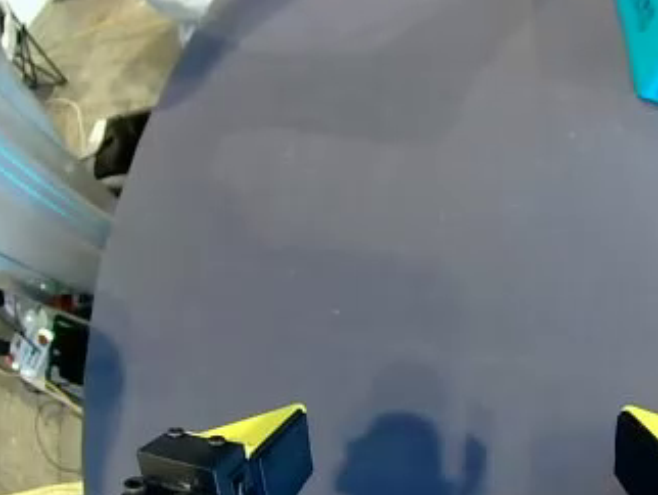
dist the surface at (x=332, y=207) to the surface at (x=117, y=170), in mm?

863

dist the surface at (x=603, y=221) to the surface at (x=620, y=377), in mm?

169

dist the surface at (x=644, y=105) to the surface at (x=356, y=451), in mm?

536

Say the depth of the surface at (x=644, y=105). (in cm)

42.2

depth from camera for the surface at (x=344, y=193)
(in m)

0.452

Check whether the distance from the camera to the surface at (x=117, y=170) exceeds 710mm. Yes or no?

Yes.

